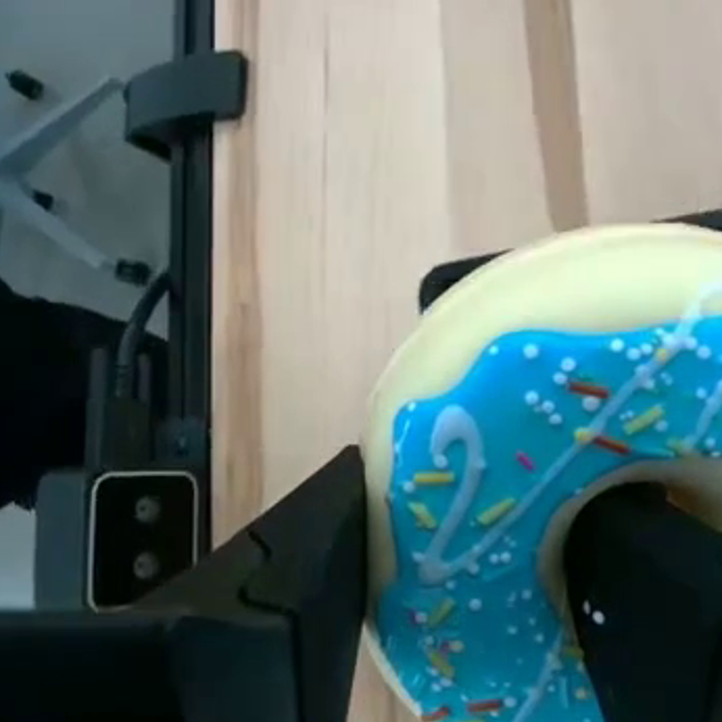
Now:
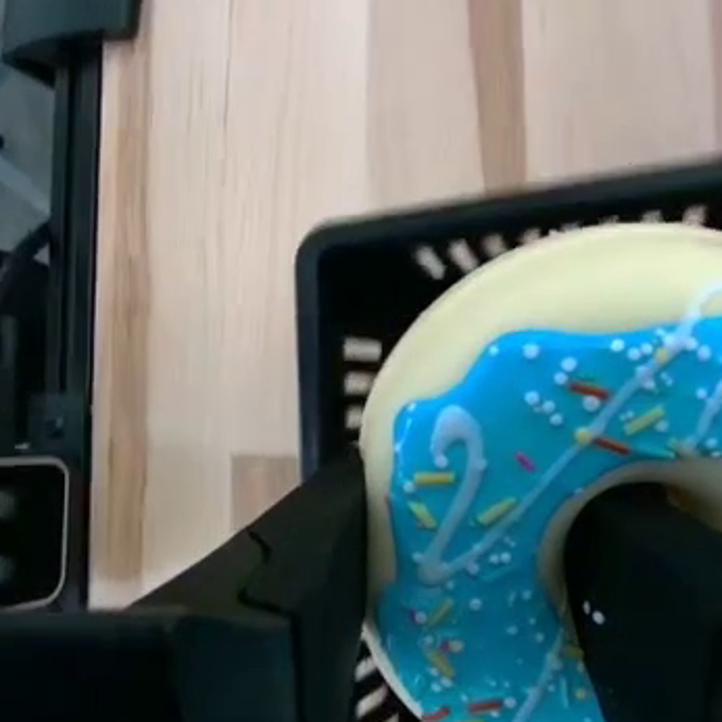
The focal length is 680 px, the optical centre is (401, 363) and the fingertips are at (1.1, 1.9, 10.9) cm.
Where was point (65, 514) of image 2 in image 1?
[195, 518]
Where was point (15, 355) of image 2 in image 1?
[149, 386]
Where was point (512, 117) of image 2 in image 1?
[574, 175]
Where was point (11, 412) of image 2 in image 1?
[146, 434]
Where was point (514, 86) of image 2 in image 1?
[574, 150]
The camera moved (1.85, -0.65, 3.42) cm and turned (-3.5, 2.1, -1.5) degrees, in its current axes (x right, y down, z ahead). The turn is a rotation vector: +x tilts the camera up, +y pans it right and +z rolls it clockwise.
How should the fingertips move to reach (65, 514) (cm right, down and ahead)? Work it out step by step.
Match in image 1: (195, 518)
Lens distortion: small
Corrected for the turn = (195, 518) rotated by (3.5, -2.1, 1.5) degrees = (167, 471)
Parallax in x = 167 - 65 = 102 px
Pixels from centre = 167 - 401 = -234 px
Depth = (focal length * move right - pixels from centre * move ahead) / parallax = (680 * 1.85 - (-234) * 3.42) / 102 = (1258 - (-800.28)) / 102 = 2058.28 / 102 = 20.2 cm
Right of the camera = (x - centre x) * depth / focal length = (65 - 401) * 20.2 / 680 = -10.0 cm
Down from the camera = (y - centre y) * depth / focal length = (514 - 363) * 20.2 / 680 = 4.5 cm
Offset = (right, down, depth) - fingertips = (-10.0, 4.5, 20.2) - (1.1, 1.9, 10.9) = (-11.1, 2.6, 9.3) cm
Between the fingers? no
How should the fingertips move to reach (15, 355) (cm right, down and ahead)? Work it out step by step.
Match in image 1: (149, 386)
Lens distortion: small
Corrected for the turn = (149, 386) rotated by (3.5, -2.1, 1.5) degrees = (120, 337)
Parallax in x = 120 - 15 = 105 px
Pixels from centre = 120 - 401 = -281 px
Depth = (focal length * move right - pixels from centre * move ahead) / parallax = (680 * 1.85 - (-281) * 3.42) / 105 = (1258 - (-961.02)) / 105 = 2219.02 / 105 = 21.1 cm
Right of the camera = (x - centre x) * depth / focal length = (15 - 401) * 21.1 / 680 = -12.0 cm
Down from the camera = (y - centre y) * depth / focal length = (355 - 363) * 21.1 / 680 = -0.2 cm
Offset = (right, down, depth) - fingertips = (-12.0, -0.2, 21.1) - (1.1, 1.9, 10.9) = (-13.1, -2.1, 10.2) cm
Between the fingers? no
